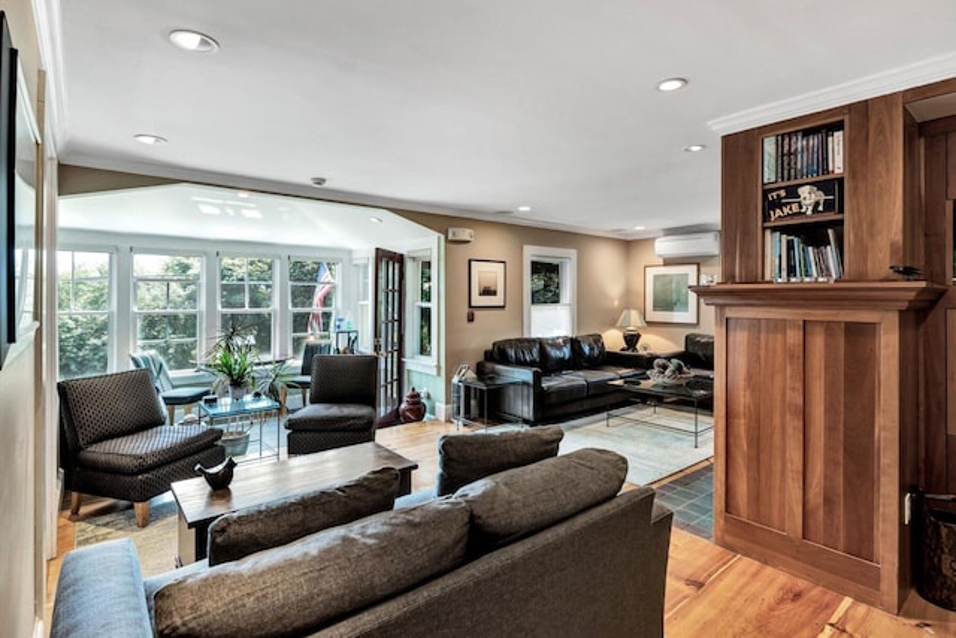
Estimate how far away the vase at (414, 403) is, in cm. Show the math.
Edges: (412, 387), (412, 422)
Physical size ≈ 39.2 cm
Size in pixels = 422 − 387 = 35 px
Focal length ≈ 490 px
Distance = focal length × physical size / size in pixels = 490 × 39.2 / 35 = 548.8 cm
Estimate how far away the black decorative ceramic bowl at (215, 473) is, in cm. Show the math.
Edges: (194, 467), (235, 467)
Physical size ≈ 18.9 cm
Size in pixels = 235 − 194 = 41 px
Distance = focal length × physical size / size in pixels = 490 × 18.9 / 41 = 225.9 cm
